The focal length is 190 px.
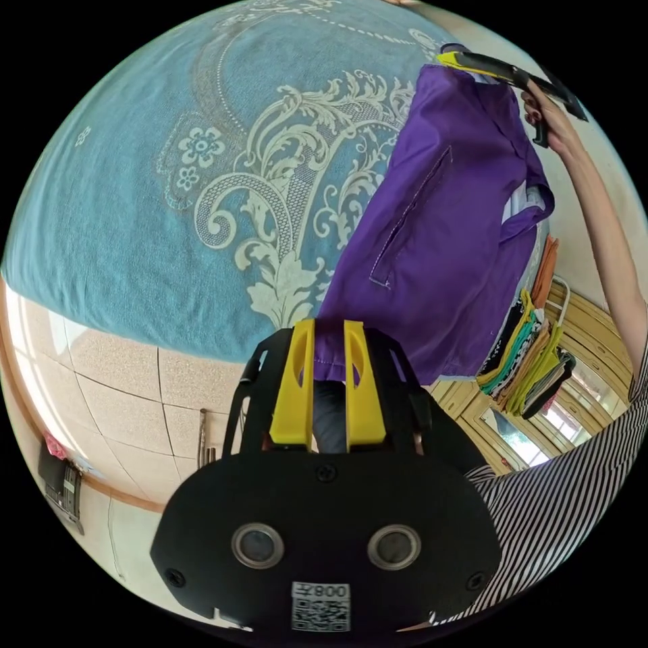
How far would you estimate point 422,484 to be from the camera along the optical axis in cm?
4.2

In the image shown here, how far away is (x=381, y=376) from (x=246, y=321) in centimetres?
12.6

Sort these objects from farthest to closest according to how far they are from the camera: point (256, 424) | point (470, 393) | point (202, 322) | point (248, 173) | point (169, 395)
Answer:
point (470, 393)
point (169, 395)
point (202, 322)
point (248, 173)
point (256, 424)

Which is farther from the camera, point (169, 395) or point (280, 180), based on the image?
point (169, 395)

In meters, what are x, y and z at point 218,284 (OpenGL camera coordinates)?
(-0.087, 0.037, -0.137)

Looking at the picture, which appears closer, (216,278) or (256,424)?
(256,424)

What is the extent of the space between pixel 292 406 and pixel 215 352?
128 millimetres

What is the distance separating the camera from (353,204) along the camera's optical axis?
0.150 metres

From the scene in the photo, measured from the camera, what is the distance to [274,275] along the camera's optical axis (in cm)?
15.3

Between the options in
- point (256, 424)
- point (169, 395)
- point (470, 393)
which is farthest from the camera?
point (470, 393)

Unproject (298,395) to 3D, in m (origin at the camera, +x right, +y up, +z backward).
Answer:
(-0.012, -0.027, -0.076)

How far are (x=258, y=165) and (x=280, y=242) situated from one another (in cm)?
6.7

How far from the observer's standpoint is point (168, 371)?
2.119 ft

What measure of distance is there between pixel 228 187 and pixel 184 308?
10.3 centimetres

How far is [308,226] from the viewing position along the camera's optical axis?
146 millimetres

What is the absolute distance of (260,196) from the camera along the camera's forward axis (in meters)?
0.121

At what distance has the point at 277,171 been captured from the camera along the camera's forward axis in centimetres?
11.5

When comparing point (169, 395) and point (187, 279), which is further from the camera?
point (169, 395)

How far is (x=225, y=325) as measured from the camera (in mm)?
153

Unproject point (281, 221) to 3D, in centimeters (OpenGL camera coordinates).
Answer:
(-3.6, 8.7, -13.6)

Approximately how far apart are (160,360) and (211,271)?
31.28 inches

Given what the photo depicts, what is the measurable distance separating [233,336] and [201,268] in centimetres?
6.6

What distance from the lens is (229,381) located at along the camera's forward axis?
78.7 cm
